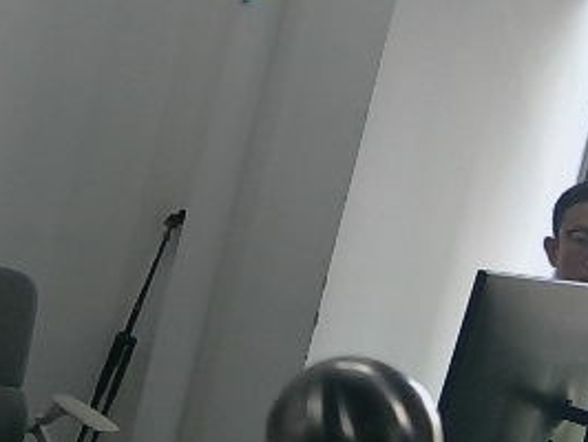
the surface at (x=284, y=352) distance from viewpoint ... 262 cm.
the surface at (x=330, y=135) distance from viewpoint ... 258 cm.
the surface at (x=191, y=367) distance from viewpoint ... 281 cm.
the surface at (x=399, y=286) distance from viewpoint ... 274 cm.
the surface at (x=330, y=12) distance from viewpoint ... 262 cm.
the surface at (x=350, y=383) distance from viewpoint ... 13 cm.
